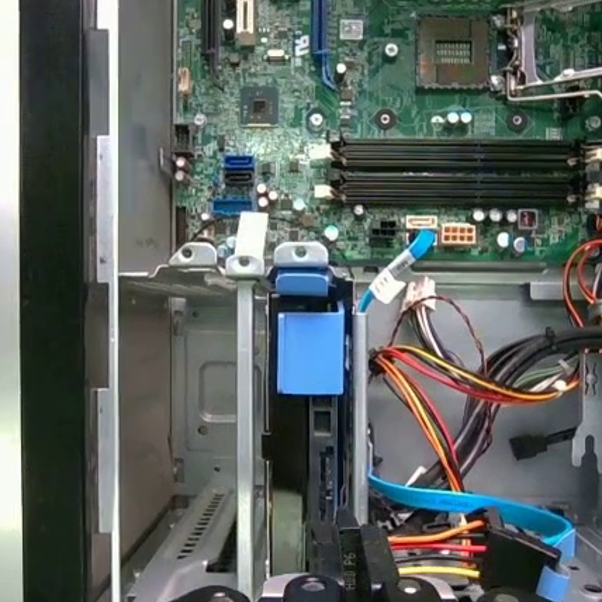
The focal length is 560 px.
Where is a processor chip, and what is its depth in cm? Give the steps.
Location: (453, 44)
Endpoints: (417, 52), (490, 52)
Size in the image = 490 − 417 = 73 px
Real size ≈ 4.1 cm
Depth = focal length × real size ÷ size in the image = 560 × 4.1 ÷ 73 = 31.5 cm
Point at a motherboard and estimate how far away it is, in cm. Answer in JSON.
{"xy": [348, 114], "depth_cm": 31.6}
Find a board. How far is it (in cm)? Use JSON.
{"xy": [245, 104], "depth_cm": 31.5}
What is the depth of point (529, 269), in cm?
32.7
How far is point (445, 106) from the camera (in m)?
0.316
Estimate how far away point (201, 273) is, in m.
0.197
